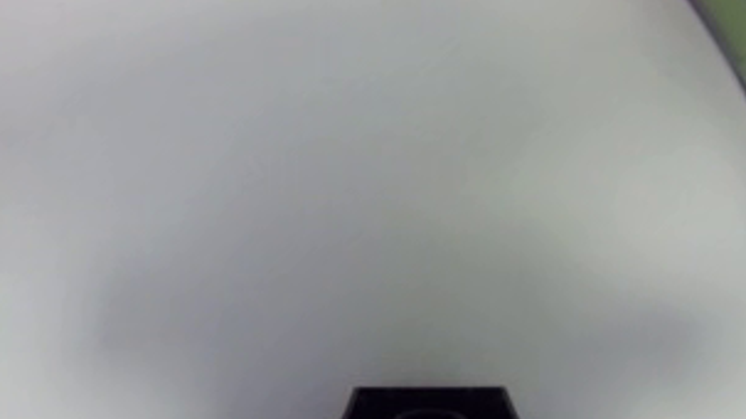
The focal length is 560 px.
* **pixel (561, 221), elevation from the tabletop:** 0.000m
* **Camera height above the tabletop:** 0.127m
